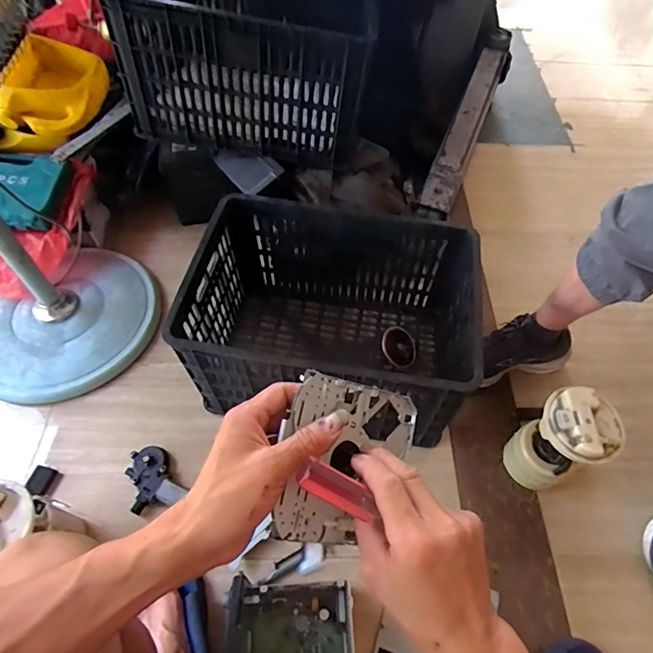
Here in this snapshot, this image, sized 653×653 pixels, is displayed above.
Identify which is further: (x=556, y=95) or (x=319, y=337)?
(x=556, y=95)

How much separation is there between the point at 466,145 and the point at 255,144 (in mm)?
589

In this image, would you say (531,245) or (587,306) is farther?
(531,245)

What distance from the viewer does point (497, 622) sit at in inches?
11.98

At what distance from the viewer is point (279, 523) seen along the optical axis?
334 mm

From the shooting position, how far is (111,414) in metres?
0.909

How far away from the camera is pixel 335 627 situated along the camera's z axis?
701mm

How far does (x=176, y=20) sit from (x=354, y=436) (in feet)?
2.582

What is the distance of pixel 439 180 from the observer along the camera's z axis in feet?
3.705

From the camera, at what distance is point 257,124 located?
92.5 cm

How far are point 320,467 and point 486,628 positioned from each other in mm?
149

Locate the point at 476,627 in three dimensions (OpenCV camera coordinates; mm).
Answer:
(98, 195, 289)

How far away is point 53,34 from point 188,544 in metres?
1.283

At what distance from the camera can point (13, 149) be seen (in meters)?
1.038

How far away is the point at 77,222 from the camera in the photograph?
1.013 meters

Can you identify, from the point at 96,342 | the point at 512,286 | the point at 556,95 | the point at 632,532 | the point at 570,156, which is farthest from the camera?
the point at 556,95

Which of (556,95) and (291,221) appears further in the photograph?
(556,95)

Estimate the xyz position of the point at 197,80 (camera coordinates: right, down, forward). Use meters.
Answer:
(-0.243, -0.467, 0.856)

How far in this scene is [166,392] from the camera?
91.5 centimetres

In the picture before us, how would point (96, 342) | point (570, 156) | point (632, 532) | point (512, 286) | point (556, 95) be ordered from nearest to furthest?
point (632, 532) < point (96, 342) < point (512, 286) < point (570, 156) < point (556, 95)

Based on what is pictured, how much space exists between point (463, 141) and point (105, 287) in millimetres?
975

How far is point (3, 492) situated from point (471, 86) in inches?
54.97

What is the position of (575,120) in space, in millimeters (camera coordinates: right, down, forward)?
(819, -679, 1423)
